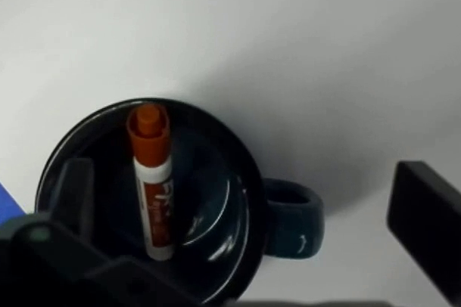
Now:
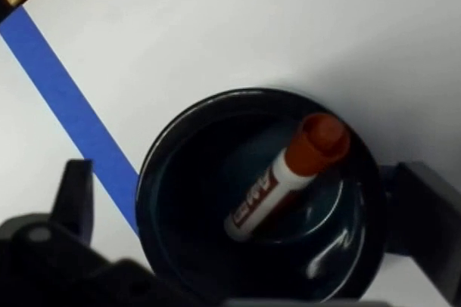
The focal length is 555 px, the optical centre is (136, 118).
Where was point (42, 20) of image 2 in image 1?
out of view
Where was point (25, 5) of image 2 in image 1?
out of view
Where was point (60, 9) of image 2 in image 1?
out of view
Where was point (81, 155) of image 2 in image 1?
out of view
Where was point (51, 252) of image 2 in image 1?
on the gripper
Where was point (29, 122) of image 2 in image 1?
out of view
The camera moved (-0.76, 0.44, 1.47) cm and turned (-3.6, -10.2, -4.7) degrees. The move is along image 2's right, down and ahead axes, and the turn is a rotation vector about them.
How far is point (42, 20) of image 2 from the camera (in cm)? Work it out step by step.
Same point in image 1: out of view, so can't triangulate
Depth ≈ 34.4 cm
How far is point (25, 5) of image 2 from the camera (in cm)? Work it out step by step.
Same point in image 1: out of view, so can't triangulate
Depth ≈ 34.6 cm
